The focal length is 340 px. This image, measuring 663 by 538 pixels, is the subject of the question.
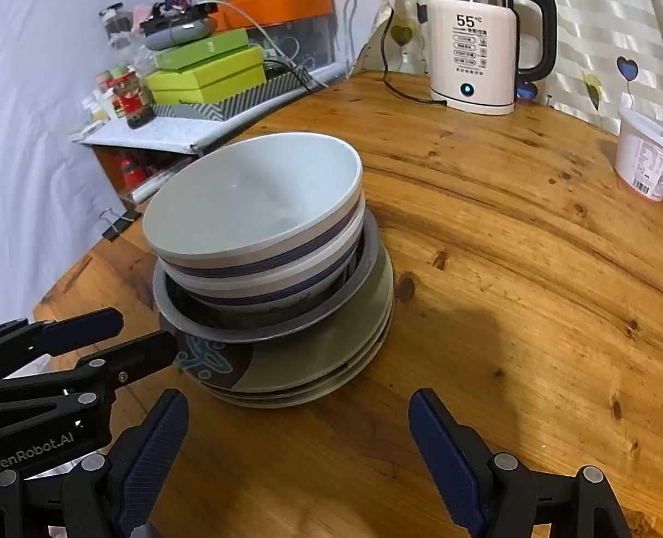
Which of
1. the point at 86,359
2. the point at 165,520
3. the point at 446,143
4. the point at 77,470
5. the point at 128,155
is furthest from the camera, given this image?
the point at 128,155

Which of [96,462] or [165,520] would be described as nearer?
[96,462]

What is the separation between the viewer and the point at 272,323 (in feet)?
0.472

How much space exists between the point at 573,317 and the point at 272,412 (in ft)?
0.706

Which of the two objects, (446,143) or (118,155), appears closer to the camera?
(446,143)

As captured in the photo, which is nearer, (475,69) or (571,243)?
(571,243)

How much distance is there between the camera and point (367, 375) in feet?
0.616

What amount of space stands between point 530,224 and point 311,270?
228mm

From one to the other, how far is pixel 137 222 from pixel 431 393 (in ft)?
1.177

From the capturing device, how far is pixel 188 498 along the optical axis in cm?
14.1

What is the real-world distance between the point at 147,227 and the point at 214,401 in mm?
111

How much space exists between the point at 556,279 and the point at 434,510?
0.187 m

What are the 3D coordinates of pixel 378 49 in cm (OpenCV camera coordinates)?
(10.6, -45.0, 57.6)

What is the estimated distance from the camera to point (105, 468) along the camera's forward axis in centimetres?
5.7

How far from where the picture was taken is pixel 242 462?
157 millimetres

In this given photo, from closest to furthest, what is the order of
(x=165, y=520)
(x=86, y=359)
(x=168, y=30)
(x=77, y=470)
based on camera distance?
(x=77, y=470)
(x=86, y=359)
(x=165, y=520)
(x=168, y=30)

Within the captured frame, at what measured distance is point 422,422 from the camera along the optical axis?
10.0cm

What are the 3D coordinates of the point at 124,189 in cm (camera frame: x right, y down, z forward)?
(-69.6, -29.1, 97.1)

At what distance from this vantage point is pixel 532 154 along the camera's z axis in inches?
13.66

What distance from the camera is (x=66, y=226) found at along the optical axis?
0.877 meters

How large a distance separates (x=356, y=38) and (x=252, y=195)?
717 mm

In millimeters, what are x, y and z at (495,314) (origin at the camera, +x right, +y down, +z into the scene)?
(111, 28, 204)

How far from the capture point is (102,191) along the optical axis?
37.64 inches
